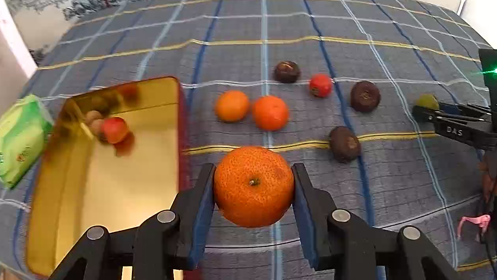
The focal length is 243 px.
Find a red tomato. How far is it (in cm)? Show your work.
Position in the image: (321, 85)
Edges: (320, 73), (320, 98)
Size in pixels = 98 - 73 = 25 px
Physical size ≈ 3.3 cm
Distance = focal length * physical size / size in pixels = 243 * 3.3 / 25 = 32.1 cm
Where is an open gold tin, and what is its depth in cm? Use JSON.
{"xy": [98, 195], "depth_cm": 22.1}
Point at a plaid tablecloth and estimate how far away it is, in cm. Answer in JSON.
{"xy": [295, 37], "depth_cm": 42.1}
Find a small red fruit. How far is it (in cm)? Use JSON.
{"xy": [115, 129], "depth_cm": 25.7}
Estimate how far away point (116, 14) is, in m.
0.563
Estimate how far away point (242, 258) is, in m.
0.185
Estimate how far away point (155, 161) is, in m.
0.256
